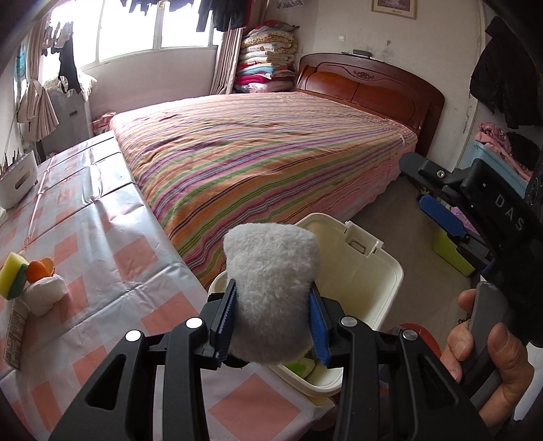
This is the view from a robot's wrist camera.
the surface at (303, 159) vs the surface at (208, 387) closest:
The surface at (208, 387)
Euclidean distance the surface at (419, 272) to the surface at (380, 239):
29.4 cm
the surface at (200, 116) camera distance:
73.8 cm
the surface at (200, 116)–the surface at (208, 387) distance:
89.0 cm
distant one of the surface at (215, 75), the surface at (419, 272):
The surface at (215, 75)
